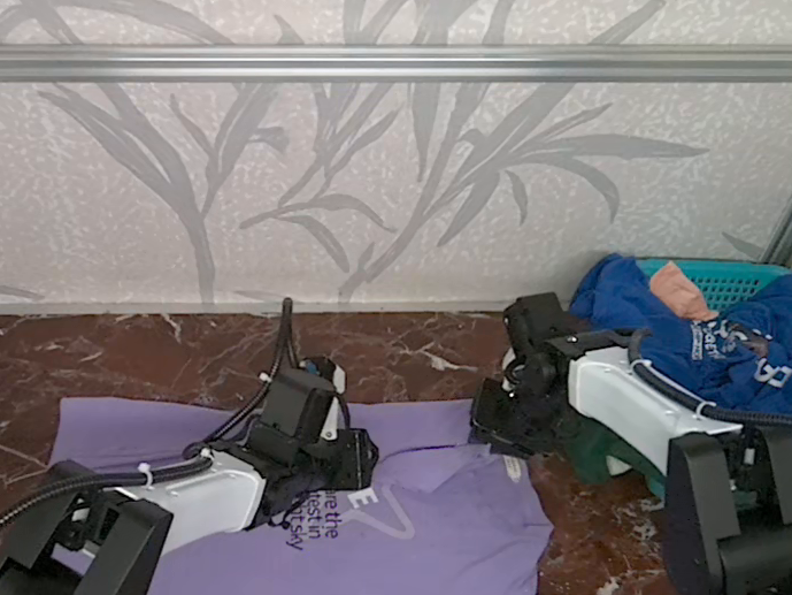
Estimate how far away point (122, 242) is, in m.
1.20
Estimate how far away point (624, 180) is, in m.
1.13
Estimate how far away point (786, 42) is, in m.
0.98
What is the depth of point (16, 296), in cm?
127.0
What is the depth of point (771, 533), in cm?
61.3
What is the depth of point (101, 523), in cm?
59.1
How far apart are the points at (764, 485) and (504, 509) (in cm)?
39.8
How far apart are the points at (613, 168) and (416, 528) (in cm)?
54.3
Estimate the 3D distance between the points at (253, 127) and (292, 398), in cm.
42.7
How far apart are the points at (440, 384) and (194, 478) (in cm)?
57.4
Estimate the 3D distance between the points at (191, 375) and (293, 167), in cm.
31.2
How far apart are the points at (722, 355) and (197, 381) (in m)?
0.70
